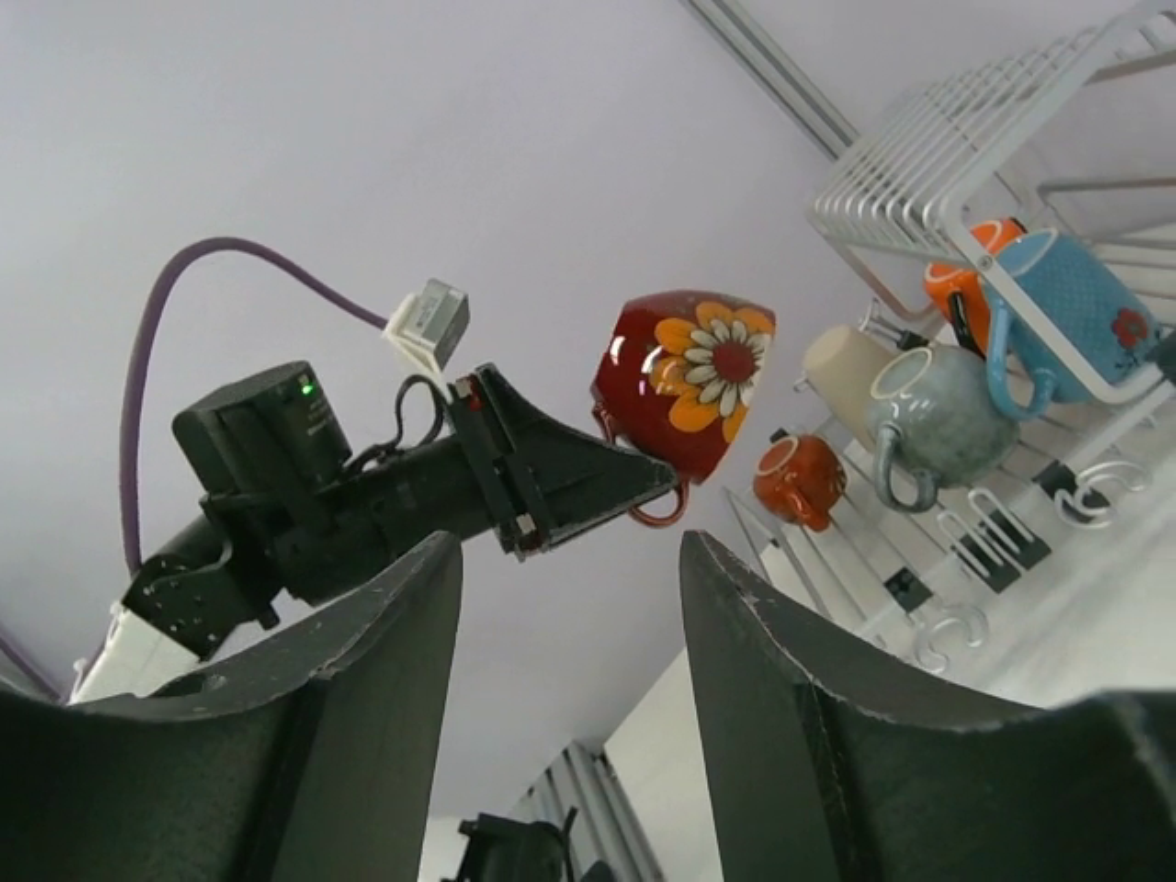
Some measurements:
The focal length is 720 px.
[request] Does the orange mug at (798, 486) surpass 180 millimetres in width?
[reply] No
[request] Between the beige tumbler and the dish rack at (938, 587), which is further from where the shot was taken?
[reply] The beige tumbler, it's more distant.
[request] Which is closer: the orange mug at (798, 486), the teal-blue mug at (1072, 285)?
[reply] The teal-blue mug, I think.
